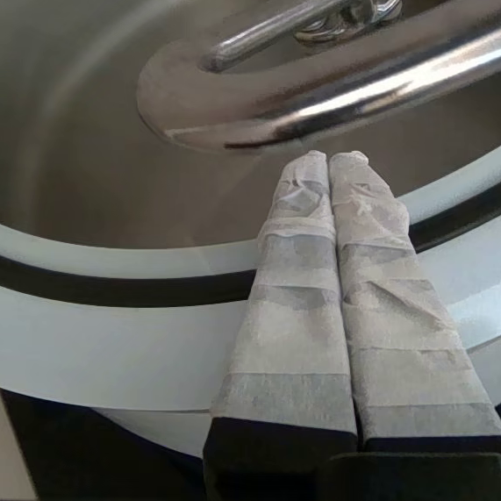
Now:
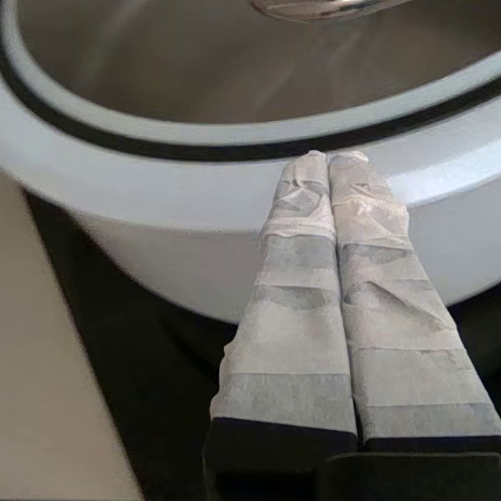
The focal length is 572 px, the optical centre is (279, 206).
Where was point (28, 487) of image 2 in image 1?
out of view
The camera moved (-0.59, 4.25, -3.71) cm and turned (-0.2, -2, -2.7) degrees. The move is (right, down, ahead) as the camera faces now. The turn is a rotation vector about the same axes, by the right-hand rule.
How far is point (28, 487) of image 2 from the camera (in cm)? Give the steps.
Same point in image 1: out of view, so can't triangulate
Depth: about 25.0 cm
